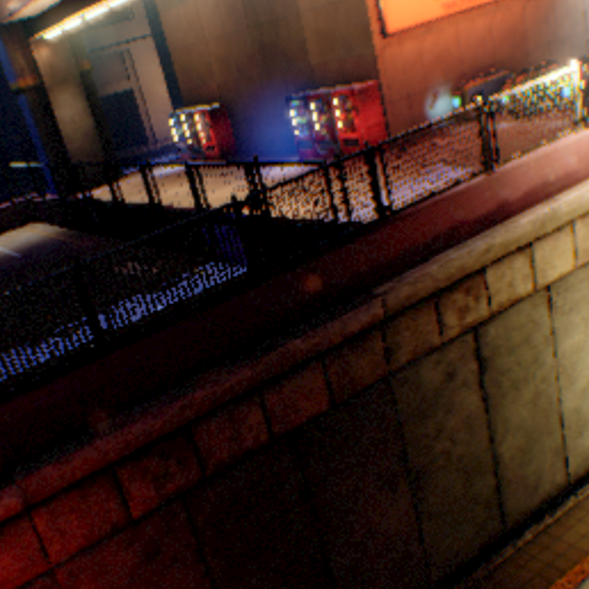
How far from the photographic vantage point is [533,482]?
49.2 feet

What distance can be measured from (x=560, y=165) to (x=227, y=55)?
16327 mm

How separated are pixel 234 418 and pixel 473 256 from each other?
502 centimetres

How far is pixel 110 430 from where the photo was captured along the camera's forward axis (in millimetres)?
9237

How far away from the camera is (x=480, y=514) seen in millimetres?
14198

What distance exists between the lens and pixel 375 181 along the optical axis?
11731 millimetres

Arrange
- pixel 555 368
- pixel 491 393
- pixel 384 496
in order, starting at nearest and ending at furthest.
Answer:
pixel 384 496
pixel 491 393
pixel 555 368

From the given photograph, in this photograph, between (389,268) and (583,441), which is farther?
(583,441)

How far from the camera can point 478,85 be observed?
75.6ft

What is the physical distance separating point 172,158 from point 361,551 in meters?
24.8

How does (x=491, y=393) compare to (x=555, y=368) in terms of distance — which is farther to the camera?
(x=555, y=368)

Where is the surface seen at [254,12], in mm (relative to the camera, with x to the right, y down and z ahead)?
(-1470, -9308, 25036)

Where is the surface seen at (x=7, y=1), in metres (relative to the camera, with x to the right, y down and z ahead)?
(-9.72, -9.79, 24.39)

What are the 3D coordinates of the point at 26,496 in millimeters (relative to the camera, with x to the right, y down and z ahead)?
(-3337, 2513, 8596)

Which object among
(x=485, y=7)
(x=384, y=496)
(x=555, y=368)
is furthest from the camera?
(x=485, y=7)

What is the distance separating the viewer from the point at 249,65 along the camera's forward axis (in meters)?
26.4

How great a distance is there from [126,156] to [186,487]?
3410 cm

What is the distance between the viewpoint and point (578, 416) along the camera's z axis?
15.5 m

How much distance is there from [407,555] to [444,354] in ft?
12.2

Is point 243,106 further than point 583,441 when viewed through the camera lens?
Yes

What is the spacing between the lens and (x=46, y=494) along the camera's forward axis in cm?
875

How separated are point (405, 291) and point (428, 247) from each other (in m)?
1.08

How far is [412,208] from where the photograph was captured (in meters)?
12.4
